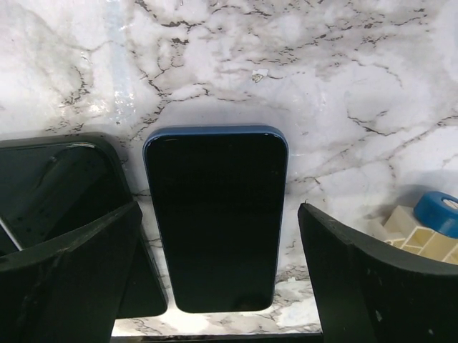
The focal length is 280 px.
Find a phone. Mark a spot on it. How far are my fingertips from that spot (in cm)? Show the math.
Where the fingertips would meet: at (218, 210), depth ≈ 14.9 cm
Phone: at (217, 178), depth ≈ 14.4 cm
Forward = object depth − fingertip depth = 14.4 − 14.9 = -0.5 cm
Right of the fingertips ≈ -0.1 cm
Down from the fingertips ≈ -1.7 cm
Distance = √(forward² + right² + down²) = √((-0.5)² + (-0.1)² + (-1.7)²) = 1.8 cm
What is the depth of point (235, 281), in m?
0.190
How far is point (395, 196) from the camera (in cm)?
16.7
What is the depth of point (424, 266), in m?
0.068
